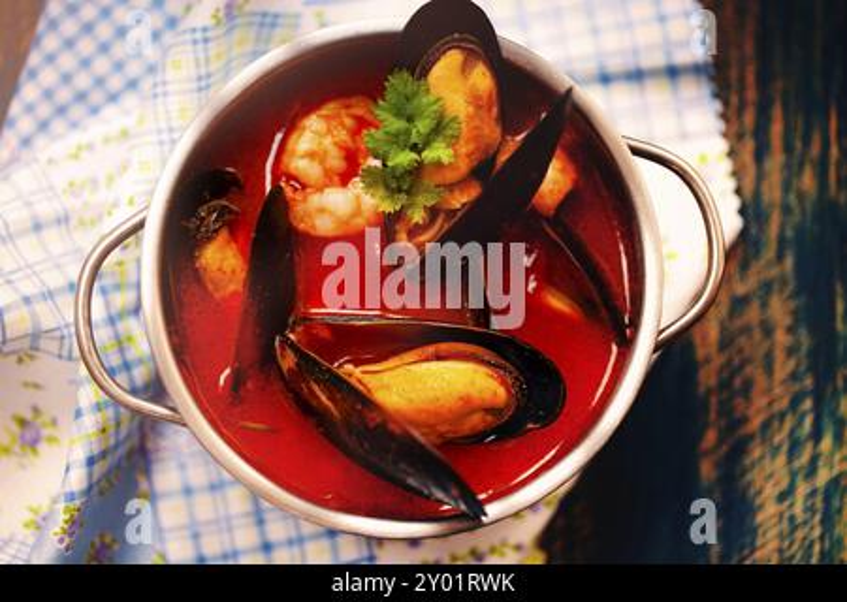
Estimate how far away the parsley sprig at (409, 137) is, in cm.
38.2
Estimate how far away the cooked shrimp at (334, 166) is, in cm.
38.9
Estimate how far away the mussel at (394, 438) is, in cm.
38.5
